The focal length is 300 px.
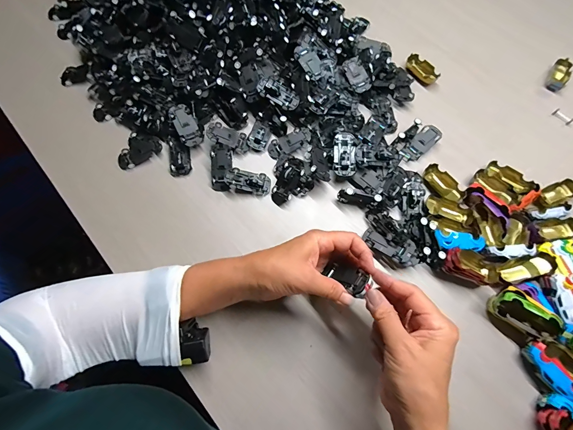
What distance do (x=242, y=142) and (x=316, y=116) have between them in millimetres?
121

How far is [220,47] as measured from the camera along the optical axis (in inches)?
18.29

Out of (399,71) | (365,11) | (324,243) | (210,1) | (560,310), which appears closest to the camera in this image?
(324,243)

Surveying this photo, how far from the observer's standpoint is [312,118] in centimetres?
45.8

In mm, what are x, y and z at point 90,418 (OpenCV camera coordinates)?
(-138, 143, 210)

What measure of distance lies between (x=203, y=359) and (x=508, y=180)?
0.49 meters

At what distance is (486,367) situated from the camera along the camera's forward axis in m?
0.36

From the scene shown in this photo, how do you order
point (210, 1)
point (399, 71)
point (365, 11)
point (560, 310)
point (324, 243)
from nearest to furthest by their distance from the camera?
1. point (324, 243)
2. point (560, 310)
3. point (210, 1)
4. point (399, 71)
5. point (365, 11)

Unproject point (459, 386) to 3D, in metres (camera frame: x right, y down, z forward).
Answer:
(0.214, 0.211, 0.368)

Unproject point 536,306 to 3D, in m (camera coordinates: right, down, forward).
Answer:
(0.283, 0.103, 0.337)

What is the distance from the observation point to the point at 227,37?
18.04 inches

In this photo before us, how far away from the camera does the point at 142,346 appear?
306 mm

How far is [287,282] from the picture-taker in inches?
11.55

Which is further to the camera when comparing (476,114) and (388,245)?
(476,114)

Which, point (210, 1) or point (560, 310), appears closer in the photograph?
point (560, 310)

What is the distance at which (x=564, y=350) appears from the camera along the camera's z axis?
0.34 meters

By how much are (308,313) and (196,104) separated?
13.57 inches

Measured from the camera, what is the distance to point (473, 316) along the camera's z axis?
0.38m

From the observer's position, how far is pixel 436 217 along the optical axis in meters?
0.41

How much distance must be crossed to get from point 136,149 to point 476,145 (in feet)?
1.70

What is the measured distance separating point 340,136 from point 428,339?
0.29 m

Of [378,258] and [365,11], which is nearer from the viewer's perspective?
[378,258]

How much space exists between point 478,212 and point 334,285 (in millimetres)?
263
